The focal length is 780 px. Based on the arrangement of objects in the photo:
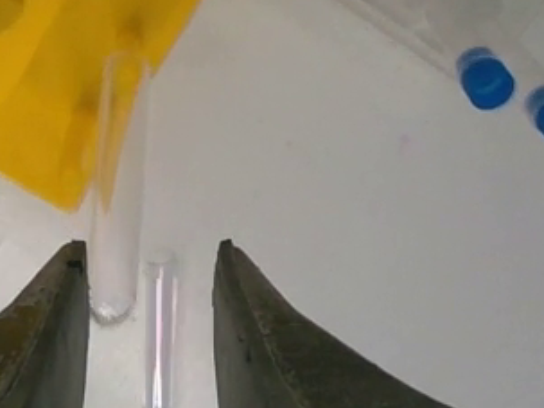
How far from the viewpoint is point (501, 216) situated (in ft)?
1.073

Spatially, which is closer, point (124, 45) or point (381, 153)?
point (124, 45)

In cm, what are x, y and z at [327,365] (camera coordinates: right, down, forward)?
(0.6, 1.8, 9.1)

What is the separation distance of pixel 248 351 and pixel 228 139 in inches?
8.15

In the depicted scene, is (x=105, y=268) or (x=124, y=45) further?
(x=105, y=268)

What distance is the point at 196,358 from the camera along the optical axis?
1.068ft

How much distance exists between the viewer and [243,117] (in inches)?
11.61

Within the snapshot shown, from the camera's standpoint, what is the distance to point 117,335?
0.316 meters

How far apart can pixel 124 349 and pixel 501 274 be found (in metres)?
0.158

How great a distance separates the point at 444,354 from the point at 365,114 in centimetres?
11.2

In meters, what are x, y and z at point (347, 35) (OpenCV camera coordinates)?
(0.027, -0.063, 0.292)

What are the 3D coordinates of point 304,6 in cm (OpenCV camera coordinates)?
(1.1, -7.2, 28.5)

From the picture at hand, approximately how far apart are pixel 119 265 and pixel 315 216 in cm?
8.0

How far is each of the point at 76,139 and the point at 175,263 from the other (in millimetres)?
67

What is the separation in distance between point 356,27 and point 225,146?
0.066 m

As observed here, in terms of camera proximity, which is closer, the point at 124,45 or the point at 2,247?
the point at 124,45

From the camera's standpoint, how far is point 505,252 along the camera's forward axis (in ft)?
1.091

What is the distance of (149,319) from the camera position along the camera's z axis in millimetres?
316

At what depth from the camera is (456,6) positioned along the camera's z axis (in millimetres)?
294

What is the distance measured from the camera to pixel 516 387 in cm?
35.5

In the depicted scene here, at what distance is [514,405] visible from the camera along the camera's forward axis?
358 mm
